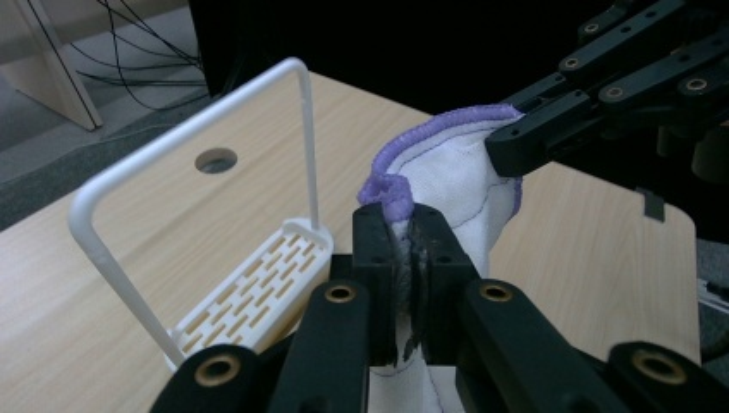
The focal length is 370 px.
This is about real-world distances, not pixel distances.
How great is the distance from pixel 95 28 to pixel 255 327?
155.2cm

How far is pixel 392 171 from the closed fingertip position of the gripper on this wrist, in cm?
2.3

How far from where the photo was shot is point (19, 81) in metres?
1.523

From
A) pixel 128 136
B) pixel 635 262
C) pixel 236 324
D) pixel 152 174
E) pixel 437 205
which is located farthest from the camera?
pixel 128 136

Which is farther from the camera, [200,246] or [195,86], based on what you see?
[195,86]

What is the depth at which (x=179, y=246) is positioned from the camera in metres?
0.358

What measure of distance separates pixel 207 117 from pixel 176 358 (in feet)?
0.558

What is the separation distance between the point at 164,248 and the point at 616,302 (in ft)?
1.417

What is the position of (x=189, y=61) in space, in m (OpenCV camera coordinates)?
(-0.874, -0.728, 1.855)

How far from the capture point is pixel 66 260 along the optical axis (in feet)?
1.112

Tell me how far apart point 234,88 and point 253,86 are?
1345 millimetres

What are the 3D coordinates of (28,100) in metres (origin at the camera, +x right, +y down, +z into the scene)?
(-1.420, -0.447, 1.564)

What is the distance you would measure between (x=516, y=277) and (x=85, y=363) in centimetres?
37.0

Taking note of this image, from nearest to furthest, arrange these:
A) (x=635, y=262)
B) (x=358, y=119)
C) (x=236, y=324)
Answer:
1. (x=236, y=324)
2. (x=635, y=262)
3. (x=358, y=119)

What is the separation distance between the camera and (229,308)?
0.306m

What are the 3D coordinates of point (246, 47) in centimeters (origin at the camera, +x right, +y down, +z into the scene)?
(-42.6, -57.5, 134.2)

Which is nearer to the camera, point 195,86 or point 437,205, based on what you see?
point 437,205

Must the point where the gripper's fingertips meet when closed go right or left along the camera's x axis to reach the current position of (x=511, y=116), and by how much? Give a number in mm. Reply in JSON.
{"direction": "right", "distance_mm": 49}

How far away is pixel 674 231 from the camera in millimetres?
416

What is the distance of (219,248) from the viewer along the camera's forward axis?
0.359 m

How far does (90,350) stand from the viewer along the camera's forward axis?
286 millimetres

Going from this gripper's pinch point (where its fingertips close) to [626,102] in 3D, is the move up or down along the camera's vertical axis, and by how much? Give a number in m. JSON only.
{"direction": "up", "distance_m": 0.044}

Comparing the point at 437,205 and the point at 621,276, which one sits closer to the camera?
the point at 437,205

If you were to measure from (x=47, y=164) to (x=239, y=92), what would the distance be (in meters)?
1.547

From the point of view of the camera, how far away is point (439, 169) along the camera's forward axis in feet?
0.428

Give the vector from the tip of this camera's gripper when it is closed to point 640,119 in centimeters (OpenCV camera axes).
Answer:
(8.9, -3.9, 1.9)

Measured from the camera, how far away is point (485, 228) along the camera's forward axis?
0.141m
